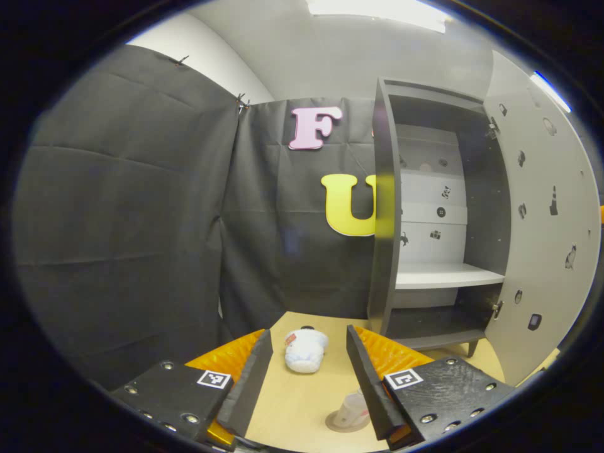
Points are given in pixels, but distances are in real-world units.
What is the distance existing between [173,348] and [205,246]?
61.3cm

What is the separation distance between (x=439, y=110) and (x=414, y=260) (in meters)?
0.65

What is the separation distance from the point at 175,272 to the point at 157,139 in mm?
665

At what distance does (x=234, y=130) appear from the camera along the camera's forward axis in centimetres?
108.9

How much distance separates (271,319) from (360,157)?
110.7cm

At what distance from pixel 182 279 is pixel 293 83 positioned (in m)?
3.08

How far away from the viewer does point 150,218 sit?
63.6cm

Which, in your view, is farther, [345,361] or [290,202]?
[290,202]

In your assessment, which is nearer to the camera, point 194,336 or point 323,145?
point 194,336

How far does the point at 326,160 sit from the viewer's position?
38.94 inches

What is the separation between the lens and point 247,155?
106.0 cm

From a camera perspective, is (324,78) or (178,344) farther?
(324,78)

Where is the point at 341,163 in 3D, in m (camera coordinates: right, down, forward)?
(0.203, -0.369, 0.970)

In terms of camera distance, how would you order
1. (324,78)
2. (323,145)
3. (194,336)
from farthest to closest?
(324,78)
(323,145)
(194,336)

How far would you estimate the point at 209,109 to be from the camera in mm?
881

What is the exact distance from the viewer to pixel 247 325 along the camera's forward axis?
3.407ft

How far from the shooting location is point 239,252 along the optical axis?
1.02 m

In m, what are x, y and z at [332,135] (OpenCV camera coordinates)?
(0.166, -0.577, 1.008)

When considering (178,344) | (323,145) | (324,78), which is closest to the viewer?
(178,344)

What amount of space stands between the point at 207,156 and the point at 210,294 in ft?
2.68

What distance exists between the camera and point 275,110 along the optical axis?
42.78 inches

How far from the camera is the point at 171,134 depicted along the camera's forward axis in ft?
2.26

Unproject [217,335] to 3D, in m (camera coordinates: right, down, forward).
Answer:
(-0.474, 0.676, 0.888)
